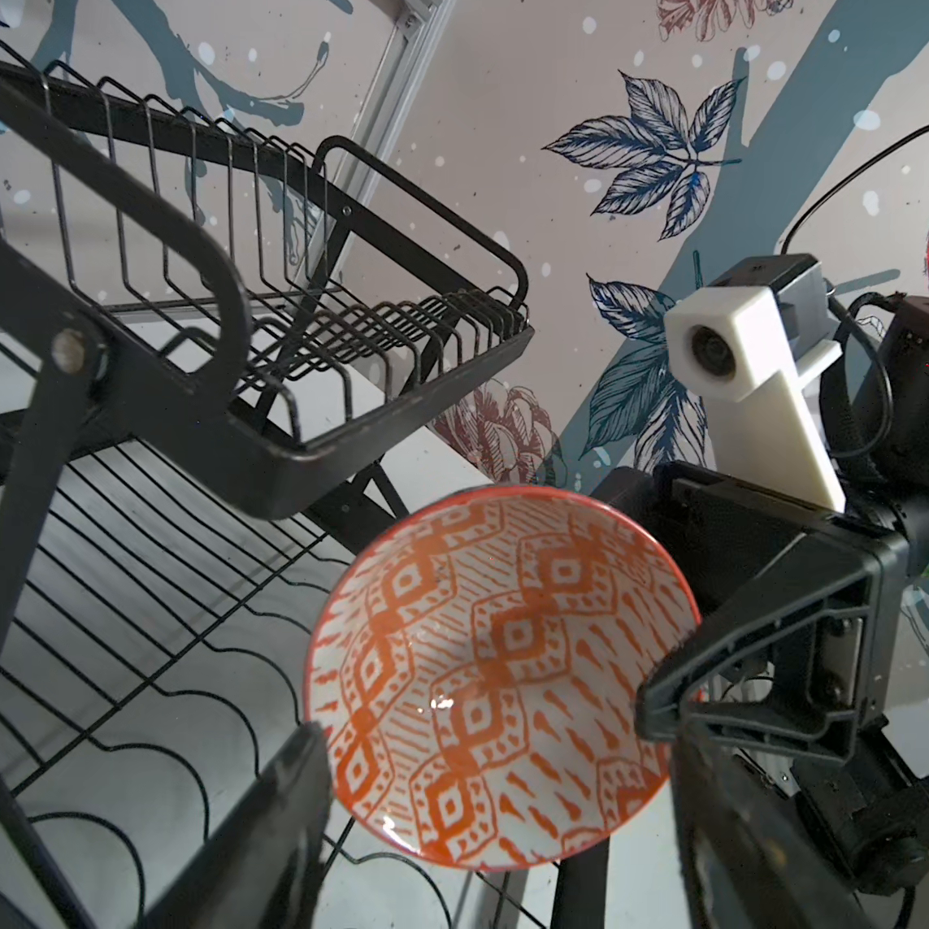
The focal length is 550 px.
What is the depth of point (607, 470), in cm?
74.2
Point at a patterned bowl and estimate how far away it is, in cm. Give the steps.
Location: (502, 618)
Edges: (457, 866), (533, 486)
Span in pixels = √((533 − 457)² + (866 − 486)²) = 388 px
Actual span ≈ 11.4 cm
Depth = focal length × actual span ÷ span in pixels = 550 × 11.4 ÷ 388 = 16.2 cm
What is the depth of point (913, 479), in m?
0.228
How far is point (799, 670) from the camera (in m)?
0.170
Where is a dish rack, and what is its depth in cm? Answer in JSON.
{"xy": [90, 737], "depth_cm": 25.4}
